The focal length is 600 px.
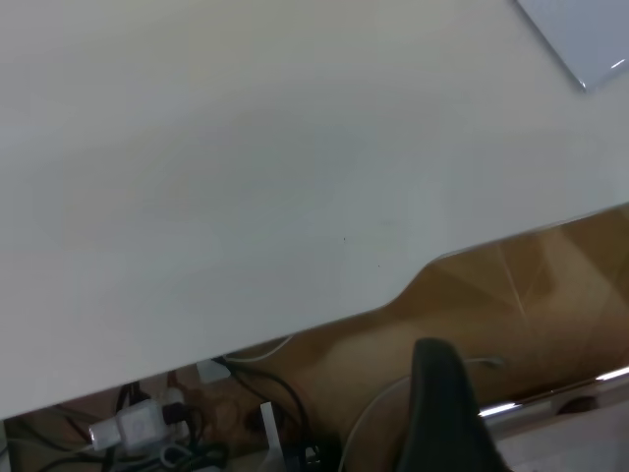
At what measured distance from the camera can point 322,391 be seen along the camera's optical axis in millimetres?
1302

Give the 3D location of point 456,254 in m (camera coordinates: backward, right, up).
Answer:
(-0.464, 0.104, -0.008)

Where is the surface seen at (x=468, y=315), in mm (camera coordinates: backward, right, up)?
(-1340, 326, -160)

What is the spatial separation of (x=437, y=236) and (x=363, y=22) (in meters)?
0.185

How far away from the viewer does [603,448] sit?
80.1 cm

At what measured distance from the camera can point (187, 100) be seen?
0.480m

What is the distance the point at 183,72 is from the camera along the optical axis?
1.587ft

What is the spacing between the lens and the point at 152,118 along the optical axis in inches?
18.77

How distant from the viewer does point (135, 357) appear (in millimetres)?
446

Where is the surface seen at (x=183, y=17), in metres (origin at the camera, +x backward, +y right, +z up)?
(-0.491, -0.112, 0.183)

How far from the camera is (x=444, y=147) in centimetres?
47.5

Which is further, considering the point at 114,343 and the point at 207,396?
the point at 207,396

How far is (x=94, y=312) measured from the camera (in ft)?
1.480

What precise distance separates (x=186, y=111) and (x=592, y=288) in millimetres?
1145

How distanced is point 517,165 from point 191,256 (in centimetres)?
26.2

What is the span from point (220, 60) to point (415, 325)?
0.954 metres

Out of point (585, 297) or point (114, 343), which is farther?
point (585, 297)

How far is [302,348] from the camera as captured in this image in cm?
131.6

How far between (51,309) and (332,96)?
0.269m

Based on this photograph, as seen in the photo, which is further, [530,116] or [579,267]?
[579,267]

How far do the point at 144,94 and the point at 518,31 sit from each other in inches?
11.94
